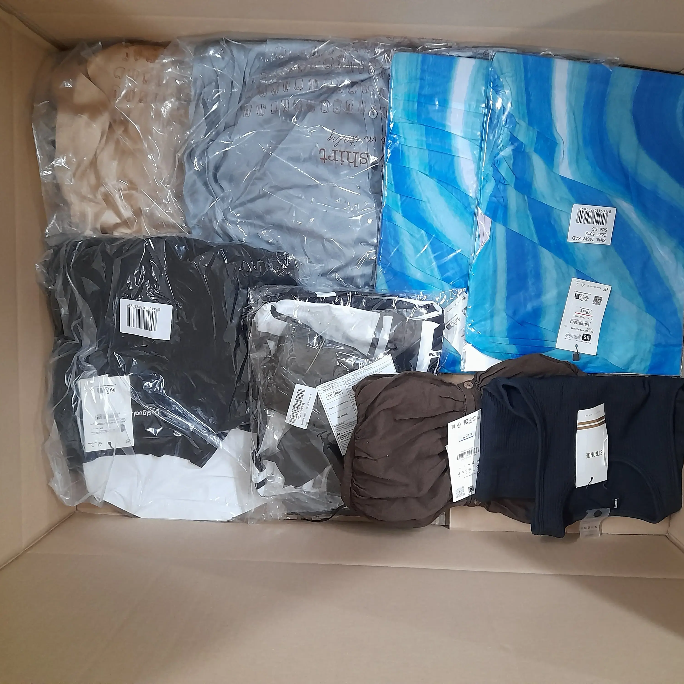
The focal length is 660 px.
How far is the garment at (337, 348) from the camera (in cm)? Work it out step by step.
Endpoints: (333, 291), (333, 516)
True size ≈ 28.1 cm
Size in pixels = 516 - 291 = 225 px
Depth = focal length × true size / size in pixels = 660 × 28.1 / 225 = 82.4 cm
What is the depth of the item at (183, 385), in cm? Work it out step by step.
Endpoints: (98, 237), (98, 500)
True size ≈ 32.6 cm
Size in pixels = 500 - 237 = 263 px
Depth = focal length × true size / size in pixels = 660 × 32.6 / 263 = 81.8 cm
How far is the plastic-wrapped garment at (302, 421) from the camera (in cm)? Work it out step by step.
Endpoints: (332, 291), (332, 514)
True size ≈ 27.8 cm
Size in pixels = 514 - 291 = 223 px
Depth = focal length × true size / size in pixels = 660 × 27.8 / 223 = 82.3 cm
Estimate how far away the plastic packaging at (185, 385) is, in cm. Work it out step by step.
Endpoints: (74, 240), (74, 501)
True size ≈ 32.4 cm
Size in pixels = 501 - 240 = 261 px
Depth = focal length × true size / size in pixels = 660 × 32.4 / 261 = 81.9 cm
